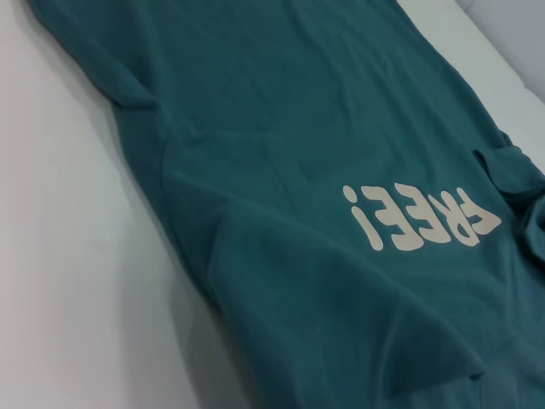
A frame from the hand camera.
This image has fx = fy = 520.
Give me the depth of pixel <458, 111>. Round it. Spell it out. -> Fifty-seven centimetres
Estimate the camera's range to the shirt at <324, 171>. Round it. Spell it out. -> Thirty-five centimetres
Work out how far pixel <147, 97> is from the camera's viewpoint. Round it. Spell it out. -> Twenty-seven centimetres
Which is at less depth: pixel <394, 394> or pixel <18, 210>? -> Pixel <18, 210>
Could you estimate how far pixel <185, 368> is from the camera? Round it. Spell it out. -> Twenty-one centimetres
